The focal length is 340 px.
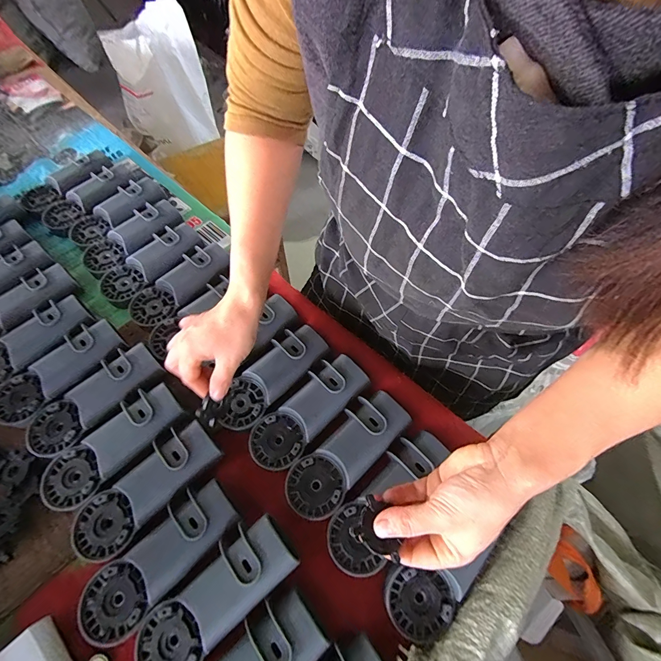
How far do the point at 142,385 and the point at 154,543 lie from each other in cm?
17.5

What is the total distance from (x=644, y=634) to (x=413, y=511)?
17.10 inches

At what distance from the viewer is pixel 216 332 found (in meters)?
0.327

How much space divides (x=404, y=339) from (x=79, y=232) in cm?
54.4

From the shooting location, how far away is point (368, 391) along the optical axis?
43.8cm

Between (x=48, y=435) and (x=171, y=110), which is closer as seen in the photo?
(x=48, y=435)

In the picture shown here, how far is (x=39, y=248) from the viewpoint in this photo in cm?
51.7

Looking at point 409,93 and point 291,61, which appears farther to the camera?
point 291,61

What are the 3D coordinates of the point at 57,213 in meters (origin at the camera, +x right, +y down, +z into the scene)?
(-0.459, -0.196, 0.569)

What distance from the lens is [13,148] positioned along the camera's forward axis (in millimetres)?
686

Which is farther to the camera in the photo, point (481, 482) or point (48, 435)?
point (48, 435)

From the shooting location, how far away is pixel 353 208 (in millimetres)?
240

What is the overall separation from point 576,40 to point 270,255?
282mm

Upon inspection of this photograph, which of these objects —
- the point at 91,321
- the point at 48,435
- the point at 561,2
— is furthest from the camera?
the point at 91,321

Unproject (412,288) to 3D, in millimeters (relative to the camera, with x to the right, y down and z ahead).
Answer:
(61, -32, 254)

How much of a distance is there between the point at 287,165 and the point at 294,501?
352 mm

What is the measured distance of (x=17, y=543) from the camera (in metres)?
0.361

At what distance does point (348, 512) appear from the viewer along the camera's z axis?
0.357 m

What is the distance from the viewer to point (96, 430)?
1.275 feet

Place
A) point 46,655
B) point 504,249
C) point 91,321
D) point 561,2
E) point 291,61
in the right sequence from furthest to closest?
1. point 91,321
2. point 46,655
3. point 291,61
4. point 504,249
5. point 561,2

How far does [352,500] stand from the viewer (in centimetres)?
36.9

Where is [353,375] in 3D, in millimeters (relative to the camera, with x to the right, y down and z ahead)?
(28, 56, 419)

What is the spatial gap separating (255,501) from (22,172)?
74.8 cm
